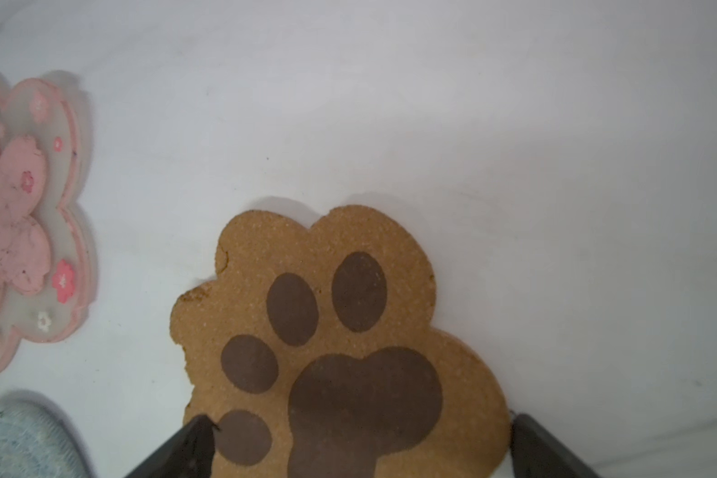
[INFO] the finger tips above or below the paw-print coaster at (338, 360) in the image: Below.
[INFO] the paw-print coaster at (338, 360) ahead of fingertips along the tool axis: 0.019 m.
